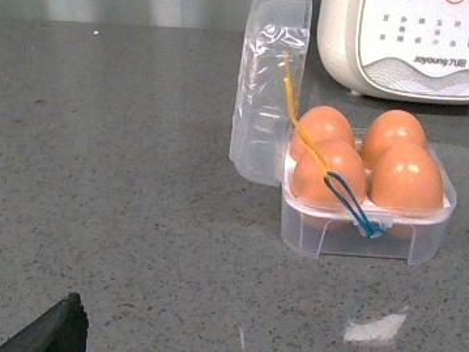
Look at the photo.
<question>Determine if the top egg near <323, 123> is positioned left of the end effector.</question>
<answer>No</answer>
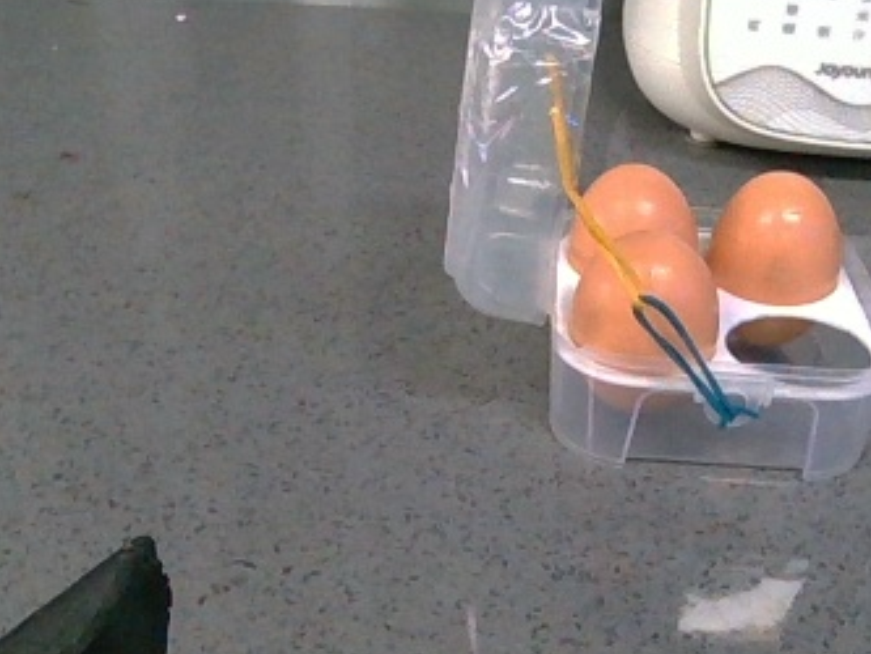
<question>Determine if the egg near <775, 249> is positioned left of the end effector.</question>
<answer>No</answer>
